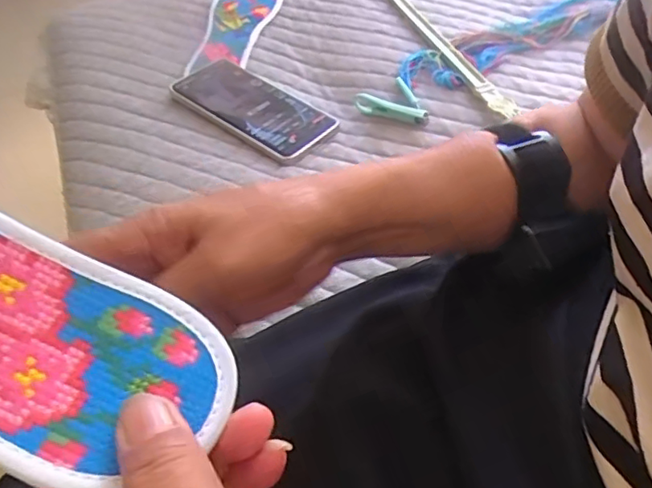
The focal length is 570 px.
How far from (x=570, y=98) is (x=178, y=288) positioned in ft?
1.551

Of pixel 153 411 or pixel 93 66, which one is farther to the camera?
pixel 93 66

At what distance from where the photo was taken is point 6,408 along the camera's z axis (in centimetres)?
15.5

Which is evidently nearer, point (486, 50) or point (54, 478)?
point (54, 478)

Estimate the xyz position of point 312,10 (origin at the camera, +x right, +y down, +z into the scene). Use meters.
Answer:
(-0.016, -0.287, 0.700)

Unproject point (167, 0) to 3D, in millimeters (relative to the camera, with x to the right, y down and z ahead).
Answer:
(-193, -299, 710)

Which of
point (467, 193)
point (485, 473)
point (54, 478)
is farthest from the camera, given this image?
point (467, 193)

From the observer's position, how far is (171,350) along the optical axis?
0.175 meters

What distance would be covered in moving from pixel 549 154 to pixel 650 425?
167 mm

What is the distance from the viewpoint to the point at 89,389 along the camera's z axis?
0.163 metres

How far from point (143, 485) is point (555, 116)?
298mm

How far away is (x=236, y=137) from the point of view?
1.779ft

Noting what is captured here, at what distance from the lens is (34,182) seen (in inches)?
44.78

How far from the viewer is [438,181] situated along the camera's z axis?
0.958 ft

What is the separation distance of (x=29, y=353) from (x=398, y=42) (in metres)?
0.565

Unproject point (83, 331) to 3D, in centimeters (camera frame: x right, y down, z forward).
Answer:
(-7.0, 2.5, 17.0)

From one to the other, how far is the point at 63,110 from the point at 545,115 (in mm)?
491

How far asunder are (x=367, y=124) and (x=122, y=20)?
338mm

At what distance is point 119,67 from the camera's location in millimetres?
627

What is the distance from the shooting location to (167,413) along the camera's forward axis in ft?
0.518

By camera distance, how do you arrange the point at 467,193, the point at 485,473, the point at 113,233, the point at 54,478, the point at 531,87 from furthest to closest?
the point at 531,87 → the point at 467,193 → the point at 485,473 → the point at 113,233 → the point at 54,478

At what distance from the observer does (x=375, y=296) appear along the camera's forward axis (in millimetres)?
364

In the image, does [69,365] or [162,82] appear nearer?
[69,365]
